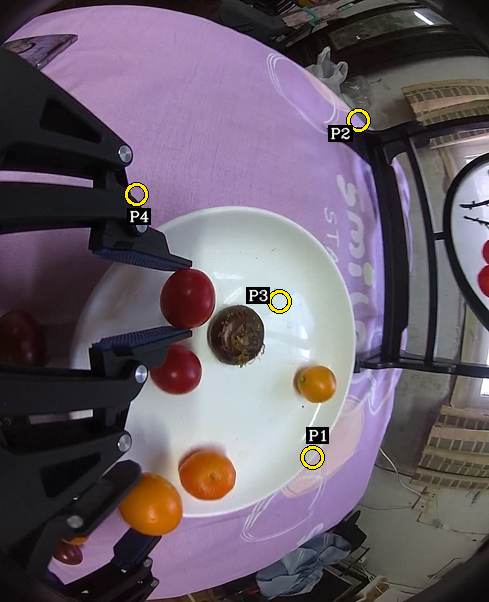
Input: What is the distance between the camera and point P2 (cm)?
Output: roughly 30.5 centimeters
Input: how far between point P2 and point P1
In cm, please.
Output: roughly 54.6 centimeters
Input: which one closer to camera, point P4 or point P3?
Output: point P4
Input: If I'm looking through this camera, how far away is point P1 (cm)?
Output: roughly 19.7 centimeters
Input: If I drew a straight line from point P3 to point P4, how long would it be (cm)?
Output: roughly 14.3 centimeters
